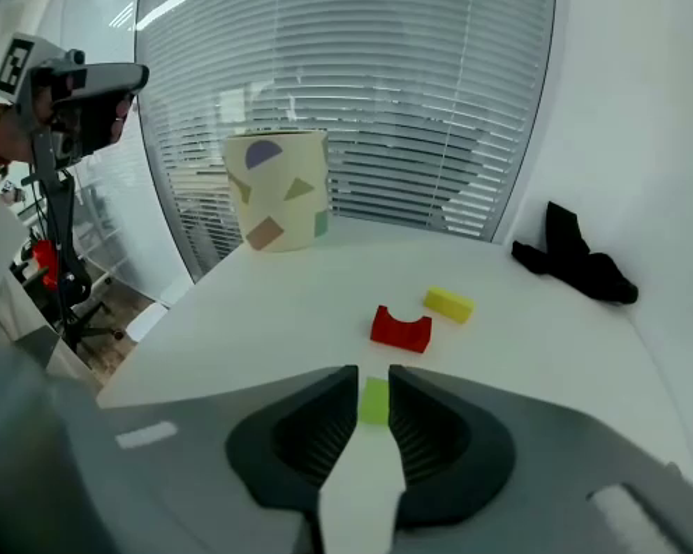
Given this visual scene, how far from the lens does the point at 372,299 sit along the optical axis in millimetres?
278

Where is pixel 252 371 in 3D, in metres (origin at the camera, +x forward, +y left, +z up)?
(0.199, 0.096, -0.095)

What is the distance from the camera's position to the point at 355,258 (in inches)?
13.73

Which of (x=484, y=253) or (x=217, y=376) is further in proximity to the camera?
(x=484, y=253)

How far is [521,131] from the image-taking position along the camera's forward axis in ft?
0.921

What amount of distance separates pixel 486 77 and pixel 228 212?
2.474ft

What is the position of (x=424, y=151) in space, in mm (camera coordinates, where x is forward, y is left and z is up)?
(377, -158, 264)

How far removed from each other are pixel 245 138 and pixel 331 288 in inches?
9.41

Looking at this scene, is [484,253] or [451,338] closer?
[451,338]

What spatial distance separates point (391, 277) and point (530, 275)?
0.937ft

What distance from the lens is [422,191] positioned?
1.413 ft

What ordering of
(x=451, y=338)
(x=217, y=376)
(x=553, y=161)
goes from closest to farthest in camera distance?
(x=217, y=376), (x=451, y=338), (x=553, y=161)

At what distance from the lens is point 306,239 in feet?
1.194

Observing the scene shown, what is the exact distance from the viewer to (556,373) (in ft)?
0.567

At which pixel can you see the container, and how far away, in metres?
[277,190], 0.293 metres

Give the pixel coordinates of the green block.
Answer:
[373, 402]

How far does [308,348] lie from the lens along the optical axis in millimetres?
222

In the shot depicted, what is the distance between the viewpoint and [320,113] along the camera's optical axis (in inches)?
15.05

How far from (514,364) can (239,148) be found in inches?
17.72
